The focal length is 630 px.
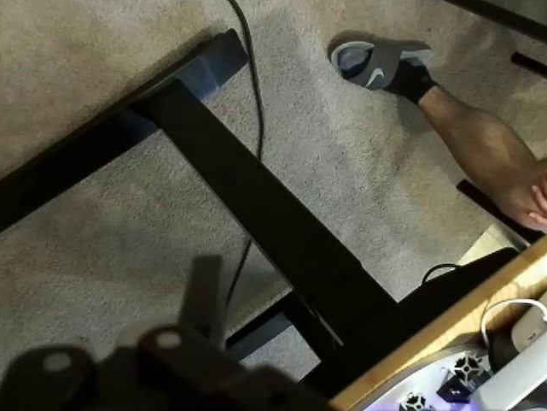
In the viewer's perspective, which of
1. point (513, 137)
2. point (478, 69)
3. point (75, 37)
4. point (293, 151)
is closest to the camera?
point (75, 37)

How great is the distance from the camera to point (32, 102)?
109.3 centimetres

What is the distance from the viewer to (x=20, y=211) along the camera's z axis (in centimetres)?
112.1

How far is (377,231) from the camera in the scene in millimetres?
1798

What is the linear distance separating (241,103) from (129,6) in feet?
1.05

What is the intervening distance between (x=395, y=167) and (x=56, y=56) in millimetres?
939

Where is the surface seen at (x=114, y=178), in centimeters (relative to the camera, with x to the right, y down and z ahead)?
(-31.8, -5.4, 126.1)

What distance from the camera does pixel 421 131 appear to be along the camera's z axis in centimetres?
165.8

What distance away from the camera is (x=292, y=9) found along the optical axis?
1257 millimetres

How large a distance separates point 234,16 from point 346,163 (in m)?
0.53

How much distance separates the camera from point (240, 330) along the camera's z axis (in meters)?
1.70

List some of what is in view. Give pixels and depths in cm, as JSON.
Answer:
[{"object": "seated person", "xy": [481, 143], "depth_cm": 124.7}]

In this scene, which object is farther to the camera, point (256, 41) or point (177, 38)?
point (256, 41)

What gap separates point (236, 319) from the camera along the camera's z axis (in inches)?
66.28

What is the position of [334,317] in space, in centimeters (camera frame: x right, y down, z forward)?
(6.6, 12.2, 67.7)

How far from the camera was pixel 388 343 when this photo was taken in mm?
610

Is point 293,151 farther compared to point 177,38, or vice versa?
point 293,151

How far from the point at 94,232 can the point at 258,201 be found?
1.932ft
